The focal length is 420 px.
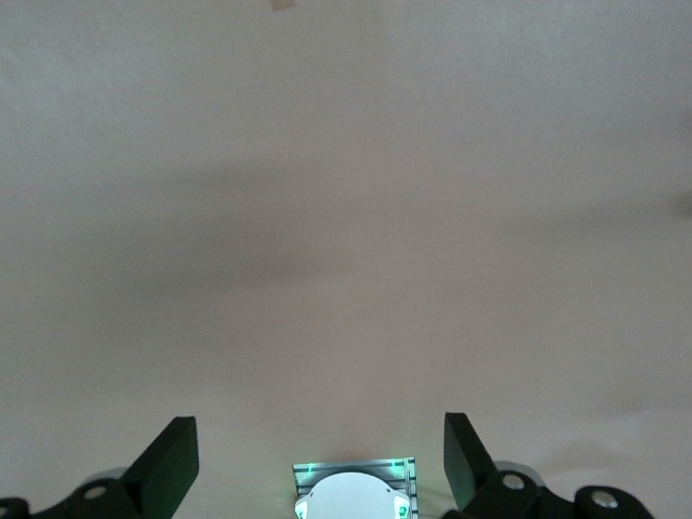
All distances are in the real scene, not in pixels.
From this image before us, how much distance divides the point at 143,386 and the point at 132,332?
3.61 inches

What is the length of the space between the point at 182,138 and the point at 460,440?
45.0 centimetres

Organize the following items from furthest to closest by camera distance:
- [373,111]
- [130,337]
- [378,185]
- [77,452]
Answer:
[77,452]
[130,337]
[378,185]
[373,111]

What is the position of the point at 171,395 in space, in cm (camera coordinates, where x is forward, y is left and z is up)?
(60.8, 26.0, -19.1)

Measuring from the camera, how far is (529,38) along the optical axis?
0.42 meters

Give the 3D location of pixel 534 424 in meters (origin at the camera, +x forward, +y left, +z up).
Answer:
(0.619, -0.276, -0.238)

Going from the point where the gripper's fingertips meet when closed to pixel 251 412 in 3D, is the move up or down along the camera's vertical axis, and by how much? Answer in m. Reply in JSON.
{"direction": "down", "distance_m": 0.157}

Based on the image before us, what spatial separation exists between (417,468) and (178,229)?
505mm

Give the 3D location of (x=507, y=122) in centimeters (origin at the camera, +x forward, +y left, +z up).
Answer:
(45.4, -17.2, 15.4)

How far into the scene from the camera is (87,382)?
0.60 m

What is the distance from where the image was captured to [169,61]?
43.6cm

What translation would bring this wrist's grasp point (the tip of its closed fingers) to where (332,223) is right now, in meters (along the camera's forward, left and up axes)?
(0.338, 0.010, 0.111)

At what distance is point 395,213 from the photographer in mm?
496

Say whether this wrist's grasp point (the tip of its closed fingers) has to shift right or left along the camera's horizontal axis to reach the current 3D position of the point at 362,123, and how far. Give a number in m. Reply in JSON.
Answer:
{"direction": "right", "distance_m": 0.025}

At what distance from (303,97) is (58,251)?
36.3cm

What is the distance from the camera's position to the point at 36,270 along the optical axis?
1.752 ft

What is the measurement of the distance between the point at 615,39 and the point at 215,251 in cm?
49.4

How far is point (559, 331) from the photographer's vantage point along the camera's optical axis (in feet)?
1.82

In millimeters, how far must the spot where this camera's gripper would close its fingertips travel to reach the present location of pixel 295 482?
592

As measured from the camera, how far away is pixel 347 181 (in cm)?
48.2

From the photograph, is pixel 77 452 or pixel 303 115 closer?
pixel 303 115

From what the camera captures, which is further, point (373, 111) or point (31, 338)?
point (31, 338)

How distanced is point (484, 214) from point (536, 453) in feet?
1.32

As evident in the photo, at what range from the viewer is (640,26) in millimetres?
417

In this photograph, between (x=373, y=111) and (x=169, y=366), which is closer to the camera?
(x=373, y=111)

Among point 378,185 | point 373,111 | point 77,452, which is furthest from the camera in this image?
point 77,452

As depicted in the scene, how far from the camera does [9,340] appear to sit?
0.57 metres
